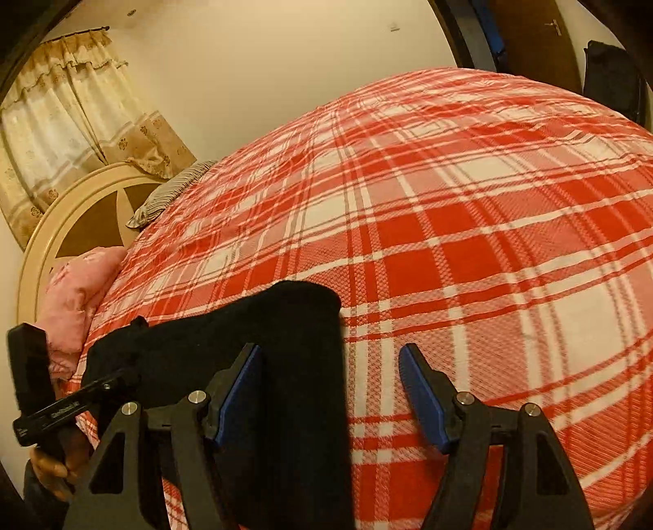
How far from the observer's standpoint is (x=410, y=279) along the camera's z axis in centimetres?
14.5

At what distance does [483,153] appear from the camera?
0.641ft

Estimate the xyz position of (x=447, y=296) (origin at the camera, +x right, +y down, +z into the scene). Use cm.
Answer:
(6.5, 0.8, 12.7)

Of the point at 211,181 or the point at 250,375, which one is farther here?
the point at 211,181

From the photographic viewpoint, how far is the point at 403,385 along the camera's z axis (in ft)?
0.35

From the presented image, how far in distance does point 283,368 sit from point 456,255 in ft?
0.41

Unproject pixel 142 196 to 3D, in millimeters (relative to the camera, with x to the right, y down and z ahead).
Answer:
(-1146, -523, 1165)

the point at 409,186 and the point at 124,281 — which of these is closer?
the point at 409,186

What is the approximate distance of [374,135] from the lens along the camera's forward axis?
34.6 centimetres

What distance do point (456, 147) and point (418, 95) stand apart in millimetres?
393

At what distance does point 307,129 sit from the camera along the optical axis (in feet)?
2.18

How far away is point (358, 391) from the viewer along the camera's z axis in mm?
119

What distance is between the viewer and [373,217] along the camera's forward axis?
0.20 m

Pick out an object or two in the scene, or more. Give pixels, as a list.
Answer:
- round headboard (81,212)
- pink quilt (77,285)

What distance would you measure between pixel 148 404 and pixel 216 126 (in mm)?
2126

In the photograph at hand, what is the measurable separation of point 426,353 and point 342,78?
7.012 feet

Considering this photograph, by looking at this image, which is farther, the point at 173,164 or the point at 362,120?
the point at 173,164

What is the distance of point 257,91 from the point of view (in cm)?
149.1
